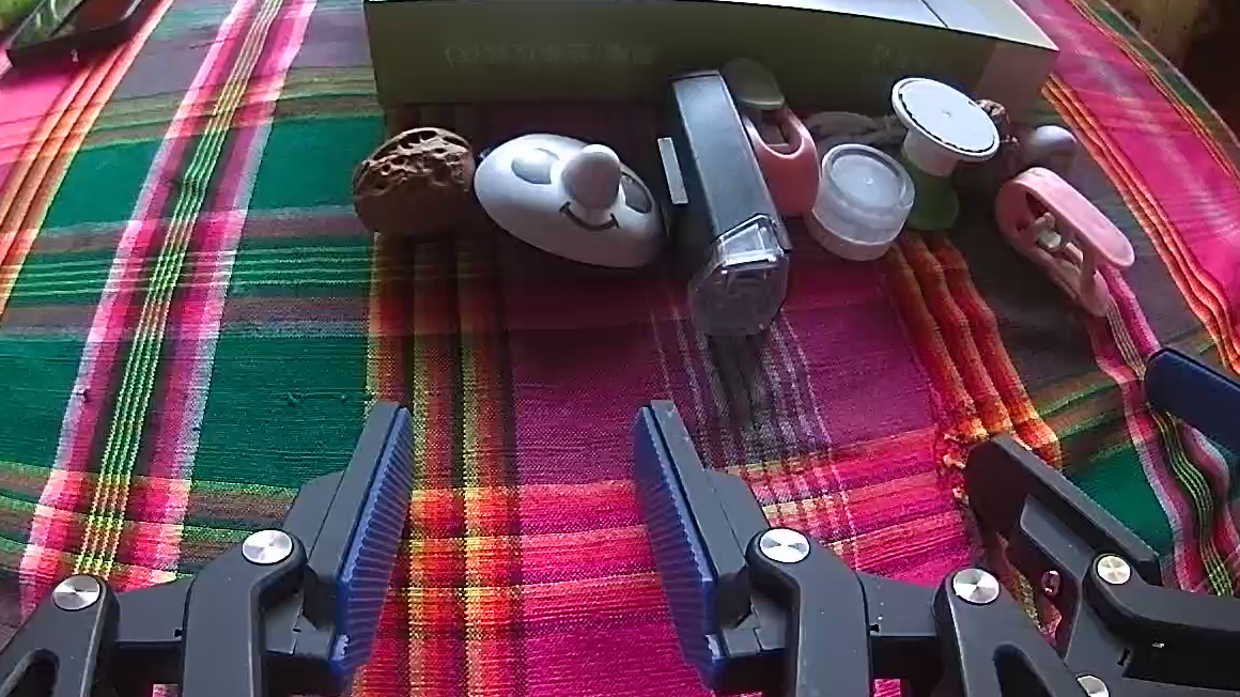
**Question:** Which way, left or right in the image, would the brown walnut-like ball be shoved if the black light were pushed straight into it?
**Answer:** left

**Question:** If I want to set a napkin beside the black light on the side facing the pink clip, which side of the black light is that in the image, left or right?
**Answer:** right

**Question:** If you flipped this picture across its vertical axis, on which side of the pink clip would the brown walnut-like ball be: left or right?
**Answer:** right

